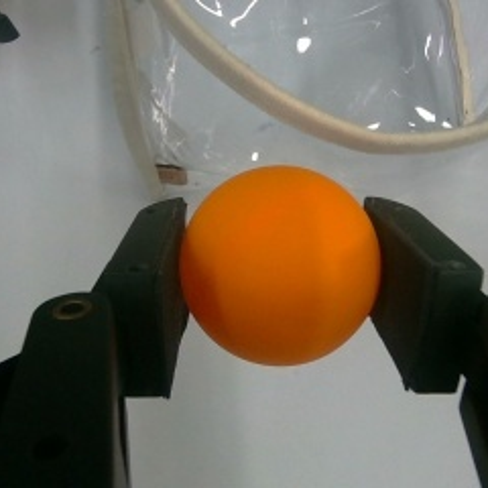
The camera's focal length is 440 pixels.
distance camera the ball seen at 279,265
=> 8.6 centimetres
With the gripper opened to 10 centimetres, will the ball seen at 279,265 fit between the fingers? Yes or no?
=> Yes
